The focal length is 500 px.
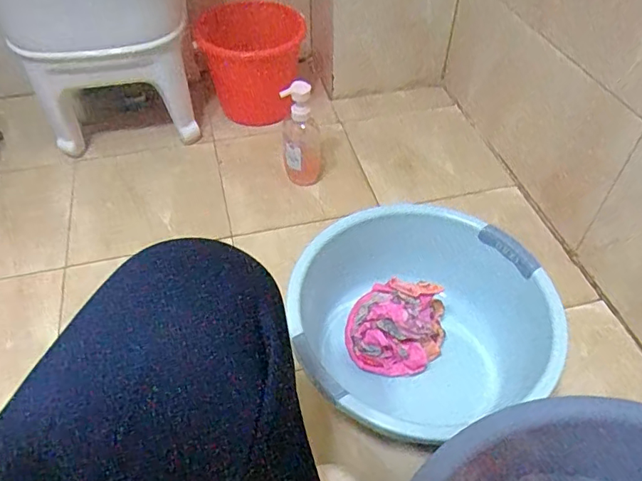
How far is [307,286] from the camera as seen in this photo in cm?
76.0

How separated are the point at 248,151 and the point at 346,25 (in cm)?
36.5

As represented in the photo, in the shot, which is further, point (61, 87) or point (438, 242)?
point (61, 87)

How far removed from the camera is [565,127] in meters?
0.921

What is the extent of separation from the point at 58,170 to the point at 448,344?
824mm

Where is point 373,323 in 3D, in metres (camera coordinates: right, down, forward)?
(0.076, 0.121, 0.729)

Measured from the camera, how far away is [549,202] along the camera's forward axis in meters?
0.959

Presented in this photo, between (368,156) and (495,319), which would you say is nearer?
(495,319)

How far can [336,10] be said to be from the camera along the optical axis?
1.081 m

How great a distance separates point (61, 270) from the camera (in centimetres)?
88.5

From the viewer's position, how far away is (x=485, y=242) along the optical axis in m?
0.759

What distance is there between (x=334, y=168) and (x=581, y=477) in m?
0.704

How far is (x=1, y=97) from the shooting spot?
1.183 meters

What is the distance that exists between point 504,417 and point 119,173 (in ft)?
2.766

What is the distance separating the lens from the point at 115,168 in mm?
1029

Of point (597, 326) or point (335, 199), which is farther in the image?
point (335, 199)

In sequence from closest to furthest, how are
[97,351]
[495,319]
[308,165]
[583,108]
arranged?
[97,351]
[495,319]
[583,108]
[308,165]

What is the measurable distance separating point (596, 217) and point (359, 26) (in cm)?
66.2

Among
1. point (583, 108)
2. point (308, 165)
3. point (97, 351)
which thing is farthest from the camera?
point (308, 165)

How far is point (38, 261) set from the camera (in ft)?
2.900

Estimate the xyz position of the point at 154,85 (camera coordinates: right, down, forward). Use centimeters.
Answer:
(-35.5, -33.1, 106.7)

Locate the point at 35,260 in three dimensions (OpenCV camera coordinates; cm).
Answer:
(-50.6, 3.5, 88.3)

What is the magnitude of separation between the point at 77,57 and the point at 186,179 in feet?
0.949
